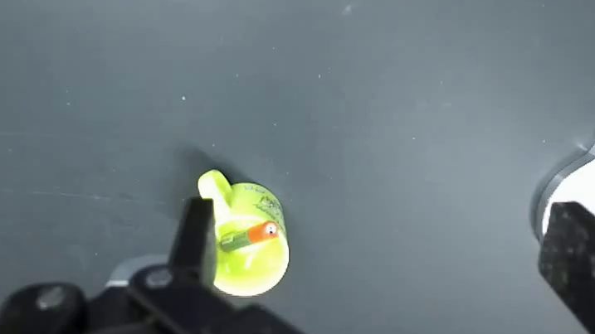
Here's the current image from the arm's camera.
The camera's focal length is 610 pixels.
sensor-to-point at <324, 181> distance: 26.6 inches
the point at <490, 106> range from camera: 26.1 inches
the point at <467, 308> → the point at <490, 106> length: 9.7 inches
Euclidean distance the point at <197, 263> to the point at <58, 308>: 1.2 inches
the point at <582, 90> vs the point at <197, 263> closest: The point at <197, 263>
